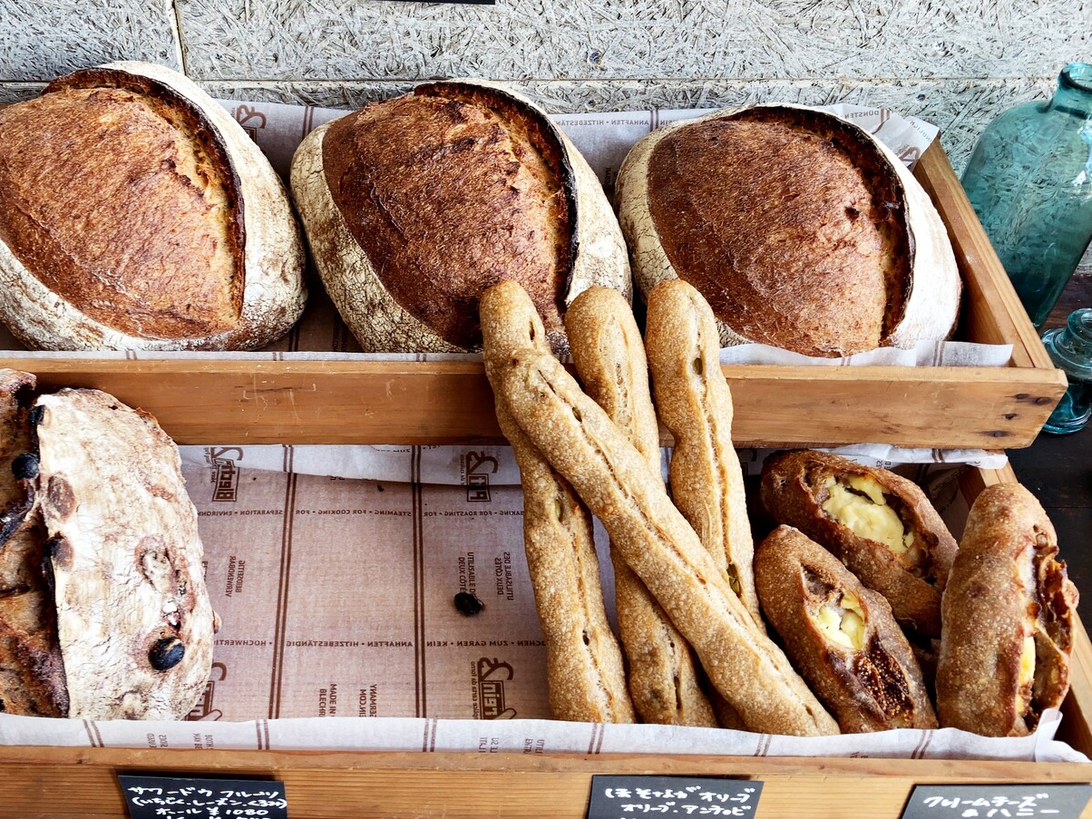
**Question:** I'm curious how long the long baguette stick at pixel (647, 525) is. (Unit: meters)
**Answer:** Somewhere around 0.277 meters.

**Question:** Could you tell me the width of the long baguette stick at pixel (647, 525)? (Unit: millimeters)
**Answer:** Around 36 millimeters, I'd say.

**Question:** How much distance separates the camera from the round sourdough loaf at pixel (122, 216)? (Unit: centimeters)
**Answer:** Approximately 74.5 centimeters.

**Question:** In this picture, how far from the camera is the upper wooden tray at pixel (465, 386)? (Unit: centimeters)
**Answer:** About 72.9 centimeters from the camera.

